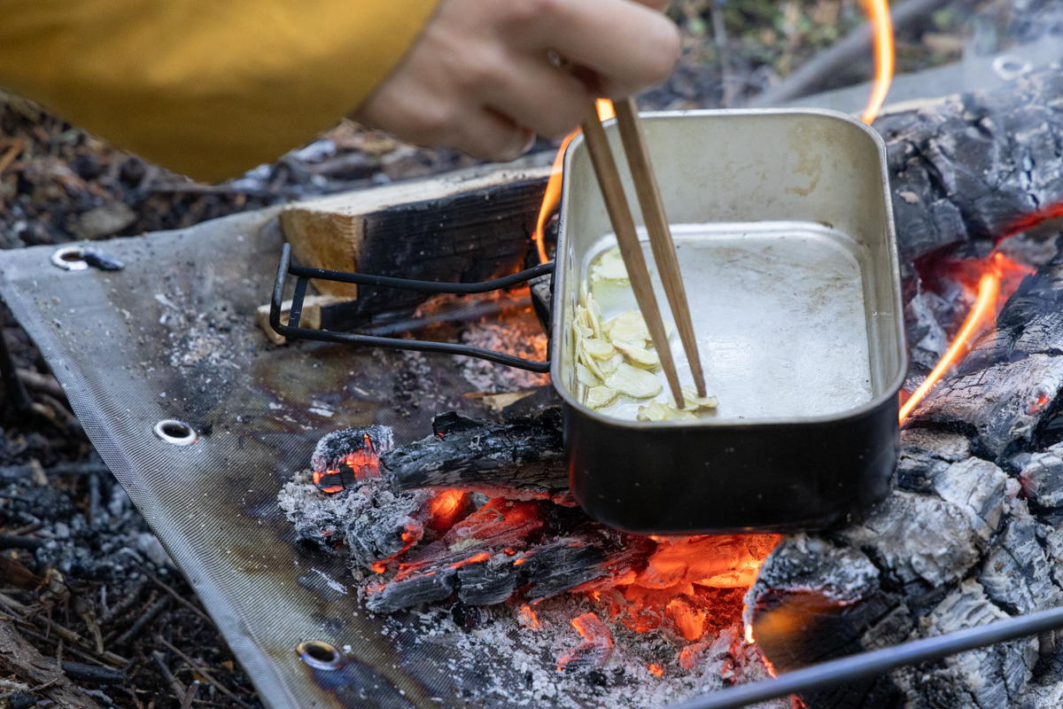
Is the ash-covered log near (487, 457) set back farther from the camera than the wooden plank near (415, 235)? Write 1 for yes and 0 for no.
0
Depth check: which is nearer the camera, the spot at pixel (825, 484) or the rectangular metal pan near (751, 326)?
spot at pixel (825, 484)
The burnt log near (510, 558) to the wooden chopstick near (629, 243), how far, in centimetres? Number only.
17.3
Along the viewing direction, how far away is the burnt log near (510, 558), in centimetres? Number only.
65.2
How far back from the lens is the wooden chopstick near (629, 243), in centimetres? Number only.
58.3
